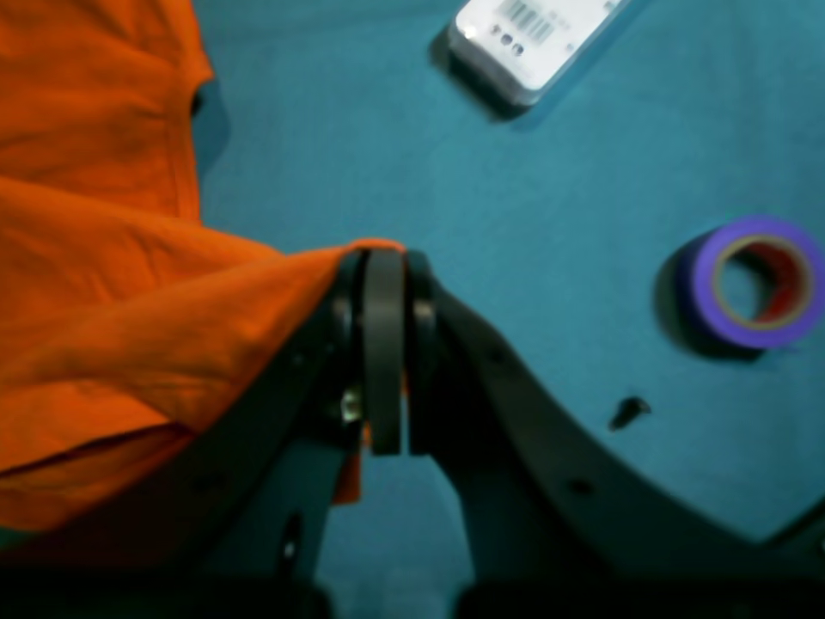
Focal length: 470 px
After spinning the image a half circle, would the purple tape roll lie right or left of centre?
left
Which side of the purple tape roll do I nudge, right or left, so it ends up farther from the middle of the image?
left
